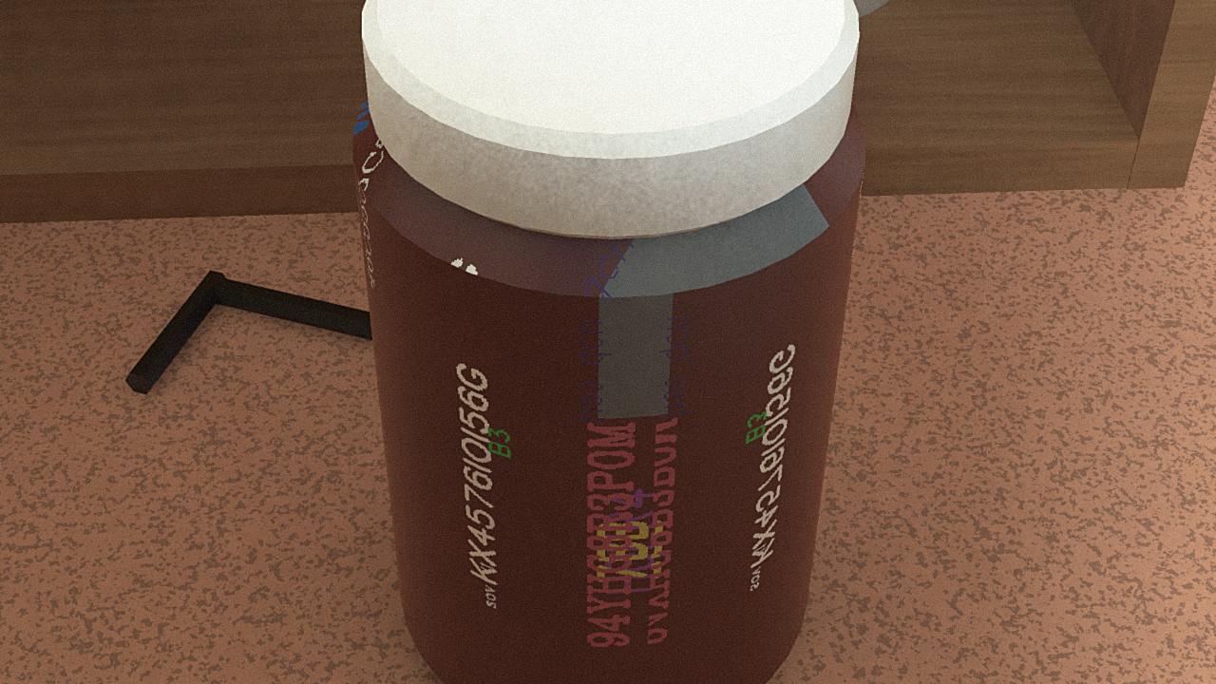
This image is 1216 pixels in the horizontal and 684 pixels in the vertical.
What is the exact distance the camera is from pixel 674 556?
238 mm

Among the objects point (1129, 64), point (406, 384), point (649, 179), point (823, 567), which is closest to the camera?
point (649, 179)

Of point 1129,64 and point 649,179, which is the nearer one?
point 649,179

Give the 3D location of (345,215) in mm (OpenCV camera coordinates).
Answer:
(-55, -27, 370)

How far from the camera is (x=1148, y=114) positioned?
1.201ft

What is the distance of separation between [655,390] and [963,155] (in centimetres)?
17.6

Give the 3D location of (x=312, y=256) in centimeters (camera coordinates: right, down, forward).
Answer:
(-6.1, -1.8, 36.0)

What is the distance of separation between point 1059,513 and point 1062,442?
0.059 ft

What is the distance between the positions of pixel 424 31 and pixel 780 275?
5.2 cm

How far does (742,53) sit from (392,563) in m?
0.13

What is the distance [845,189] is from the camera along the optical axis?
22.0 centimetres

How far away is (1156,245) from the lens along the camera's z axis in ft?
1.20

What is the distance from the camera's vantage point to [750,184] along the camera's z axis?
20.3cm

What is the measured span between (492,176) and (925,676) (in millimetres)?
126

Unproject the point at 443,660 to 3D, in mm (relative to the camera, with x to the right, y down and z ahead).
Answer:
(-25, 49, 268)

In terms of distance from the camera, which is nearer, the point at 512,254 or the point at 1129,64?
the point at 512,254

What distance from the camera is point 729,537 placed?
24.0 centimetres

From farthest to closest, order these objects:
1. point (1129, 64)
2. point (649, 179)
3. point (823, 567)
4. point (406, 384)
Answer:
point (1129, 64), point (823, 567), point (406, 384), point (649, 179)

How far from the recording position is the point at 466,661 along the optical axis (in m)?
0.26

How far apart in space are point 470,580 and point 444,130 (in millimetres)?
75

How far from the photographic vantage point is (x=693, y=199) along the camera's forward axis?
0.660 ft

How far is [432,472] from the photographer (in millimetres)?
239
